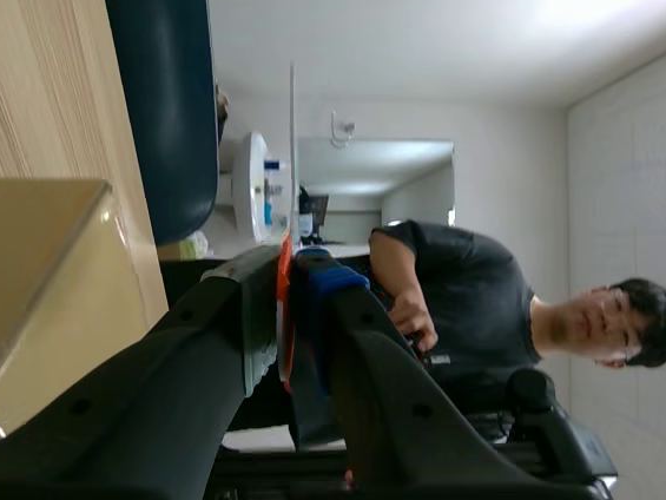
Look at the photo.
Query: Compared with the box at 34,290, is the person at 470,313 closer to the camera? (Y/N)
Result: N
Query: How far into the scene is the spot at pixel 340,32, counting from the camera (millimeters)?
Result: It's about 1931 mm away.
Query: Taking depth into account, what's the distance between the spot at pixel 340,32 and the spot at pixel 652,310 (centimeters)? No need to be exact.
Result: It comes to 157 cm.
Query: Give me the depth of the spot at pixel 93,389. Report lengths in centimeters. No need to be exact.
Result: The depth is 7 cm.
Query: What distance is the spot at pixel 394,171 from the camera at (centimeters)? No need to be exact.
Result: The camera is 302 cm from the spot at pixel 394,171.
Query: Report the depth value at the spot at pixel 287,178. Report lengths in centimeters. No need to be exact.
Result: It's 257 cm away.
